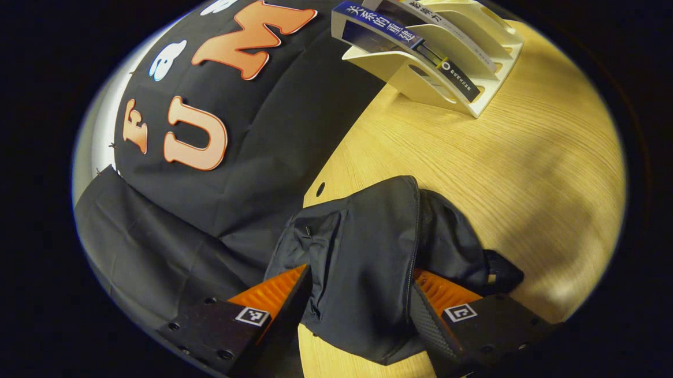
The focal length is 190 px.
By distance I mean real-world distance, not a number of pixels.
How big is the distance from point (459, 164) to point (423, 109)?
0.606ft

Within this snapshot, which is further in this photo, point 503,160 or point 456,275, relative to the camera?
point 503,160

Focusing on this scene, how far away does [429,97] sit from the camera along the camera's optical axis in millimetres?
248

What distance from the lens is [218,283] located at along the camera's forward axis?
60.6 cm

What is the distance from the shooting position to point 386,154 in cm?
35.7

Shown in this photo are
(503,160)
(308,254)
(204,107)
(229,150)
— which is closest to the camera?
(503,160)

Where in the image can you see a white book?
(435, 18)

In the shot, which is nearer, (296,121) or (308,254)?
(308,254)

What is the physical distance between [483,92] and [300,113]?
555mm

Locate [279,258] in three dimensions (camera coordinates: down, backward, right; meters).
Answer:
(0.189, -0.403, -0.139)

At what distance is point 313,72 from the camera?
492mm

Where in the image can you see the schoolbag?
(372, 253)

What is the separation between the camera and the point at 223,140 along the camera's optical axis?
579 millimetres

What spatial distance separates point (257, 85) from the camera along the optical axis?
47.9cm

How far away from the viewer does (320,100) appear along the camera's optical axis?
569 millimetres

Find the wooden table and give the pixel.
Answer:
(534, 172)

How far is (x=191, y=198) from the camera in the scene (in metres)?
0.683

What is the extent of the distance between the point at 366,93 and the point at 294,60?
0.287 m

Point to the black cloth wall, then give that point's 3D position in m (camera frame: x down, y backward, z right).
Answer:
(255, 172), at (-0.078, -0.693, -0.327)

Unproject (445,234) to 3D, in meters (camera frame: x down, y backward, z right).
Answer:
(0.046, -0.140, 0.097)

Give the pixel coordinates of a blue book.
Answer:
[382,31]

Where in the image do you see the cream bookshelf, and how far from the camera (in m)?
[441, 79], 0.152 m

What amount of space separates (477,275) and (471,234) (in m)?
0.046
